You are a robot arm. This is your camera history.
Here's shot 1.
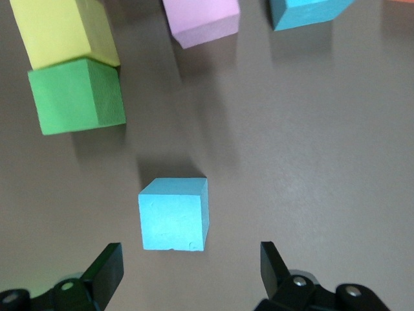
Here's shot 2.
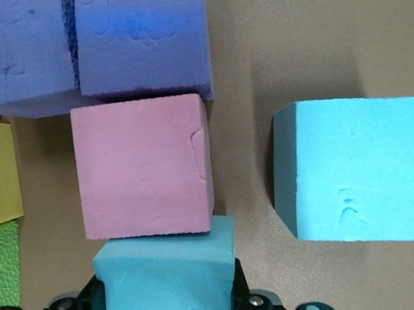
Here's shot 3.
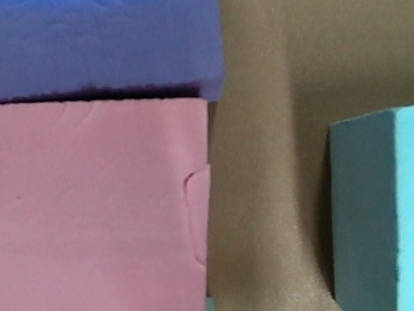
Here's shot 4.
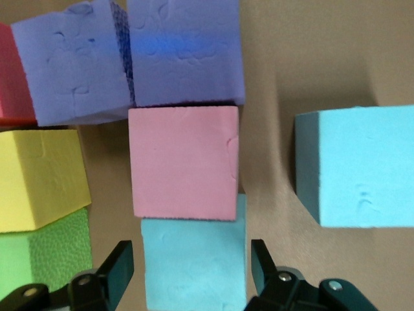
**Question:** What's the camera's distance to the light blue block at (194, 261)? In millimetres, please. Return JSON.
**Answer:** {"result_mm": 142}

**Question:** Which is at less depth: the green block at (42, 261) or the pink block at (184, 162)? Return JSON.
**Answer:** {"result": "pink block"}

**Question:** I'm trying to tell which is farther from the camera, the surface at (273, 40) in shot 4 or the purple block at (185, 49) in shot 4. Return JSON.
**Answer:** {"result": "surface at (273, 40) in shot 4"}

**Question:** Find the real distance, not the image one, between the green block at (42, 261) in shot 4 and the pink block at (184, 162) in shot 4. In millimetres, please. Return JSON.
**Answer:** {"result_mm": 126}

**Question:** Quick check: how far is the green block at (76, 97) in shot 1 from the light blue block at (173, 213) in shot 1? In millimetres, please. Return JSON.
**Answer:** {"result_mm": 140}

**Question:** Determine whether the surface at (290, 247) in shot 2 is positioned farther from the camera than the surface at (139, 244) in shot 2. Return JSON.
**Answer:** {"result": true}

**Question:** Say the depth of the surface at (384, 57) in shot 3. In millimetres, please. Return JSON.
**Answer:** {"result_mm": 180}

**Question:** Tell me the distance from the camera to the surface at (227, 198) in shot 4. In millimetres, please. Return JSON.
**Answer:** {"result_mm": 137}

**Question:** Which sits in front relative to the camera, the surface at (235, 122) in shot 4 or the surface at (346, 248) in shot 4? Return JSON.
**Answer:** {"result": "surface at (235, 122) in shot 4"}

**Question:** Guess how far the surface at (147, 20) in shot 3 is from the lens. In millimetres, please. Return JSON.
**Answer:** {"result_mm": 119}

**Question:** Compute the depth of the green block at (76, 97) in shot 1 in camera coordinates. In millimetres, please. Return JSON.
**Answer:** {"result_mm": 227}

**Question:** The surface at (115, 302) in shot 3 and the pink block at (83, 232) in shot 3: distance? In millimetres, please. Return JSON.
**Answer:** {"result_mm": 18}

